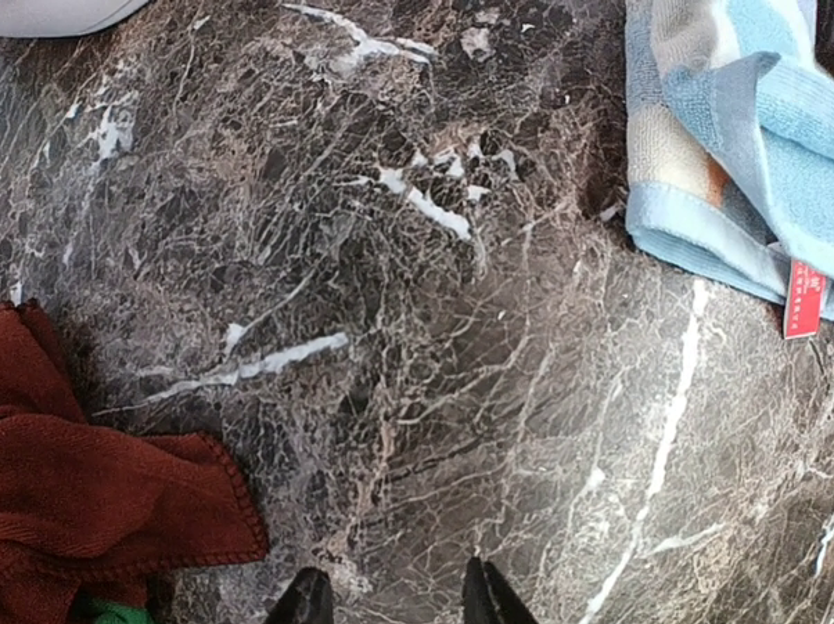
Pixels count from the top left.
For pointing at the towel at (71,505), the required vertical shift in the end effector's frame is down.
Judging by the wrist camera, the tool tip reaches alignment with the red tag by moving up.
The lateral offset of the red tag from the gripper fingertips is 15.6 centimeters right.
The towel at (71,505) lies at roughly 14.3 centimeters from the camera.
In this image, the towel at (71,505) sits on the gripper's left.
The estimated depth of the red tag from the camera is 13.7 centimeters.
